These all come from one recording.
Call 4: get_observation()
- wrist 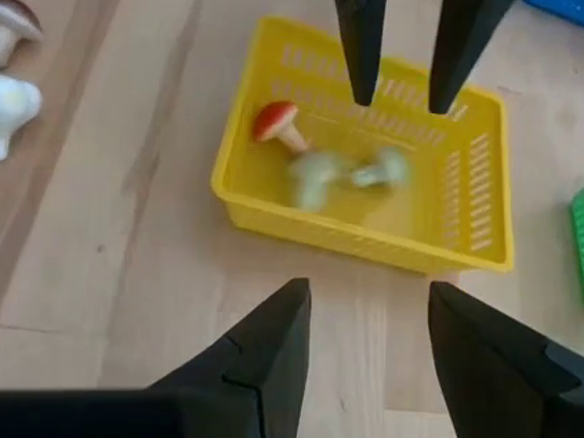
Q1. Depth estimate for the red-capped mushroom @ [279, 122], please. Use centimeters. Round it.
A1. 25 centimetres

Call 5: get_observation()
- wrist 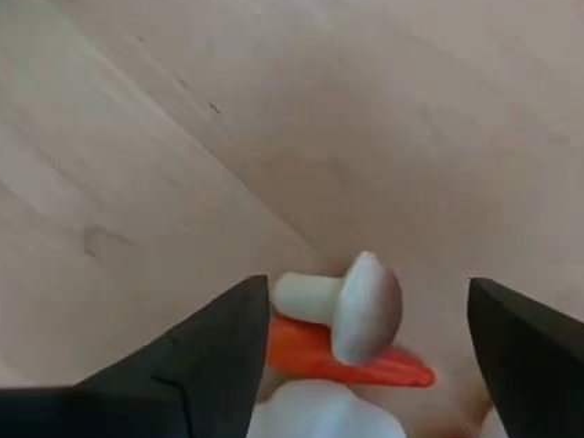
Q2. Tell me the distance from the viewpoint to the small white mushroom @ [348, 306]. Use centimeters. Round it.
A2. 12 centimetres

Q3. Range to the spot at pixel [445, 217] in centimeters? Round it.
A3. 13 centimetres

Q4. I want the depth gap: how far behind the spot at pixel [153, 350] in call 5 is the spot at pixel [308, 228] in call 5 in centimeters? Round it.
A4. 6 centimetres

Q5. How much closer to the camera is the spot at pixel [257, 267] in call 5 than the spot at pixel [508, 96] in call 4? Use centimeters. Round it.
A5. 22 centimetres

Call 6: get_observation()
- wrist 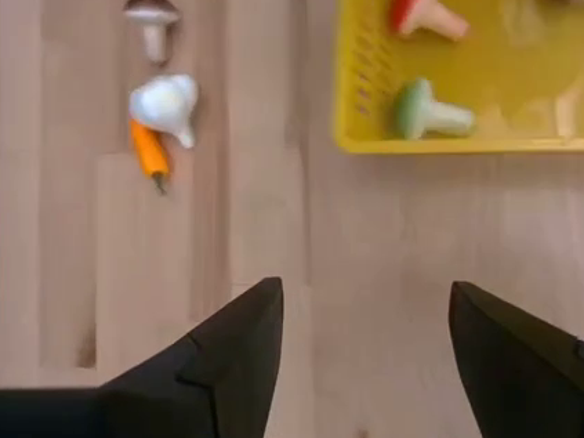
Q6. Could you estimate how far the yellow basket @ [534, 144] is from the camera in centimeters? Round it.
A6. 14 centimetres

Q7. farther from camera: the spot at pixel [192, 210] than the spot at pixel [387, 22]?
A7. yes

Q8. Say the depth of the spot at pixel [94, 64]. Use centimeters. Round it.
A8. 29 centimetres

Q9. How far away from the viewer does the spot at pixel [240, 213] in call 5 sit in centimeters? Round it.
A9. 13 centimetres

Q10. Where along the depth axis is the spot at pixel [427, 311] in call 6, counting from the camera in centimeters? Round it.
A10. 21 centimetres

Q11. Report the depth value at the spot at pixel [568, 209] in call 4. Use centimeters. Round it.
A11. 32 centimetres

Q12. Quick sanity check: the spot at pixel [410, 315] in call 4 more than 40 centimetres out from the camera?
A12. no

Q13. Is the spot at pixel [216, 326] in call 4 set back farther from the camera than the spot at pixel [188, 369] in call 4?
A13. yes

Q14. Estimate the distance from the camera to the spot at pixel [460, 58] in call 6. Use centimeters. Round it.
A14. 21 centimetres

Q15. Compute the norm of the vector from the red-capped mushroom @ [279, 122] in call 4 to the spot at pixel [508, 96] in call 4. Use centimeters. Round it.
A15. 21 centimetres

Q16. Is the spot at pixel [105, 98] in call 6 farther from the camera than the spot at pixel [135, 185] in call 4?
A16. yes

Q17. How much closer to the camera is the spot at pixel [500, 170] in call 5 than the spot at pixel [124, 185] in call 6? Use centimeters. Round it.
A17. 16 centimetres

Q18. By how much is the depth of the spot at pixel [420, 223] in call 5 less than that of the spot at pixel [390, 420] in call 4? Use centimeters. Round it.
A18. 10 centimetres

